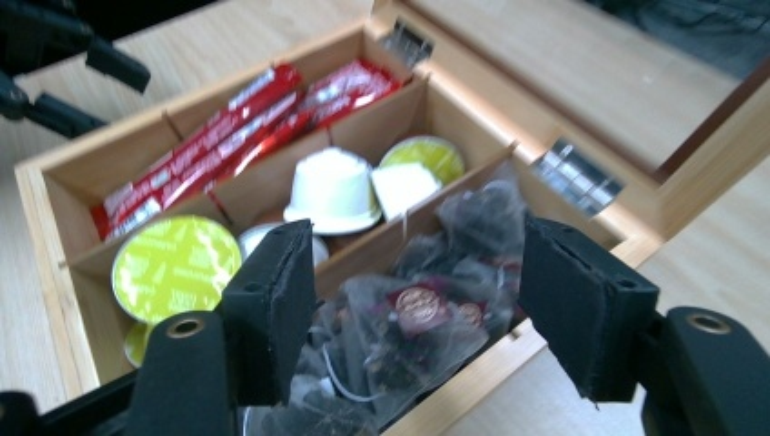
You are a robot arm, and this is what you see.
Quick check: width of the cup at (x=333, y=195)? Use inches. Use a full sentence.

Side to side, the width of the cup at (x=333, y=195) is about 1.6 inches.

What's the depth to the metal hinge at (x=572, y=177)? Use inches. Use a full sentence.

Looking through the camera, the metal hinge at (x=572, y=177) is about 7.5 inches away.

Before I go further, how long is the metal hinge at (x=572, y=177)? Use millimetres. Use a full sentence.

Measured along its longest side, the metal hinge at (x=572, y=177) is about 37 millimetres.

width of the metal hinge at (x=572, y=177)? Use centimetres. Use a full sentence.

The width across the metal hinge at (x=572, y=177) works out to 2.0 centimetres.

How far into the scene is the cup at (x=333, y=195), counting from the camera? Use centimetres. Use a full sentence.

Relative to the camera, the cup at (x=333, y=195) sits at a depth of 19.6 centimetres.

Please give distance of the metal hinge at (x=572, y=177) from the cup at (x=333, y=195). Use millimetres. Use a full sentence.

The cup at (x=333, y=195) lies at a distance from the metal hinge at (x=572, y=177) of about 117 millimetres.

